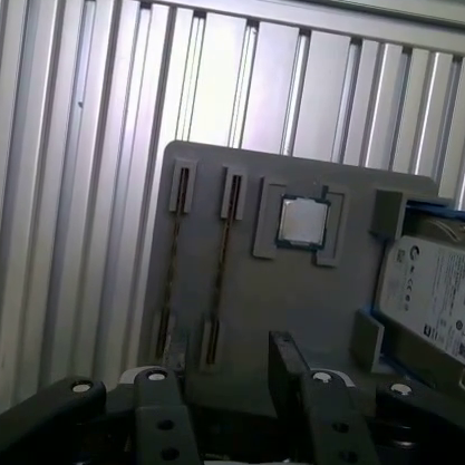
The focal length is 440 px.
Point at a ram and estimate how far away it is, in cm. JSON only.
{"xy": [172, 262], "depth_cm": 32.2}
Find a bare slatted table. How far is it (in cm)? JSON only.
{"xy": [9, 214], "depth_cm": 32.4}
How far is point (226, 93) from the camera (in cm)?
32.4
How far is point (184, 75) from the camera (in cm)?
32.2
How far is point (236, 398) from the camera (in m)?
0.334
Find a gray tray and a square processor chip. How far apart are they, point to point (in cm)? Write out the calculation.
Gray tray: pixel (287, 303), depth ≈ 33.0 cm
Square processor chip: pixel (300, 220), depth ≈ 31.4 cm
Gap in the image plane ≈ 6.3 cm
Depth gap = 33.0 - 31.4 = 1.6 cm
Distance = √(gap in the image plane² + depth gap²) = √(6.3² + 1.6²) = 6.5 cm
